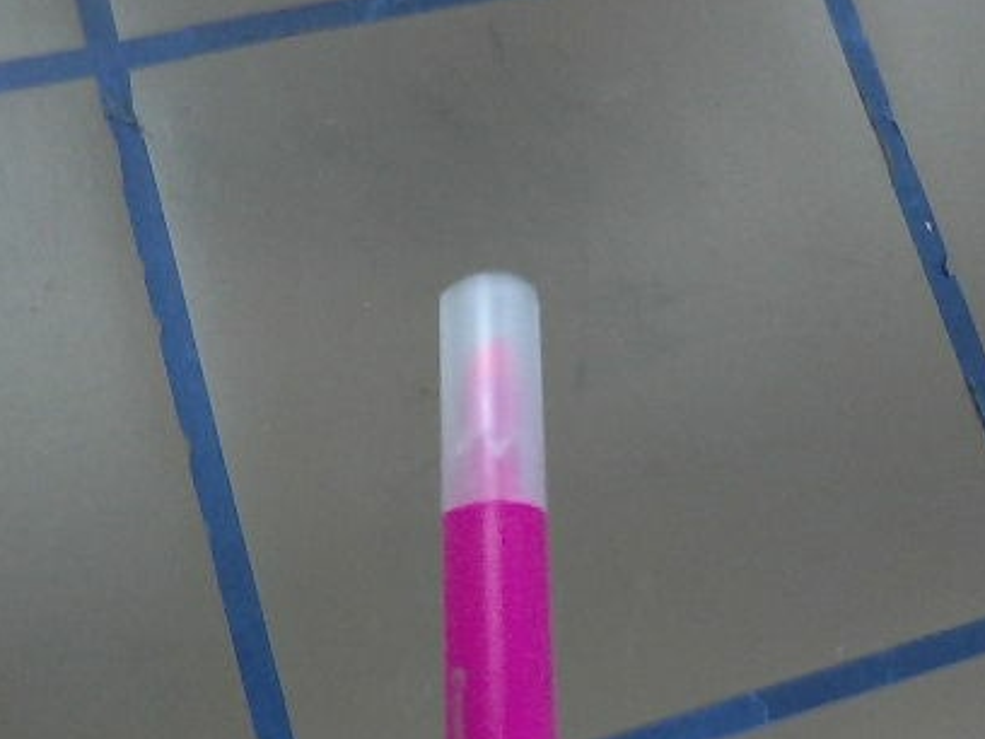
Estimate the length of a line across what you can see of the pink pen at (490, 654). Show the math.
Actual size ≈ 1.4 cm
Endpoints: (447, 656), (549, 652)
Size in pixels = √((549 - 447)² + (656 - 652)²) = 102 px
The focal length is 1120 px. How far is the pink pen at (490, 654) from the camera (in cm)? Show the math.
Depth = focal length · actual size / size in pixels = 1120 · 1.4 / 102 = 15.4 cm
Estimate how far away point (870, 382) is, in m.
0.35
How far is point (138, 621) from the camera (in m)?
0.31
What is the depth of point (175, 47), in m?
0.35
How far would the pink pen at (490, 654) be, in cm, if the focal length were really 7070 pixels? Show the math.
Depth = focal length · actual size / size in pixels = 7070 · 1.4 / 102 = 97.0 cm
